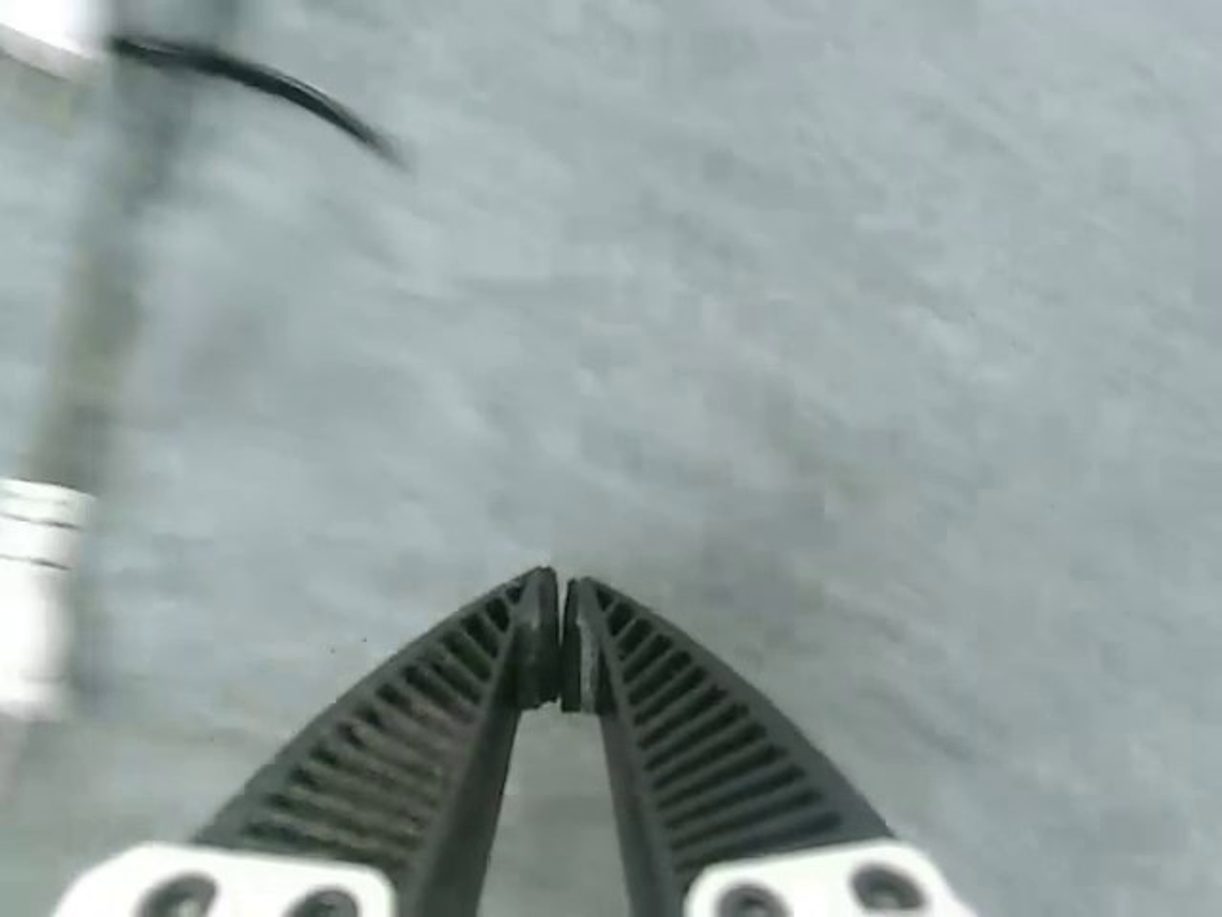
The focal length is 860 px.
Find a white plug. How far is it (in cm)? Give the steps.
Pixel: (44, 516)
Opposite edges: (46, 486), (46, 717)
Size in the image = 717 − 486 = 231 px
Real size ≈ 4.0 cm
Depth = focal length × real size ÷ size in the image = 860 × 4.0 ÷ 231 = 14.9 cm
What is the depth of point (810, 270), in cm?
22.6
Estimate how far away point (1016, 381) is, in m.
0.236
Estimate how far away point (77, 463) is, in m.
0.157
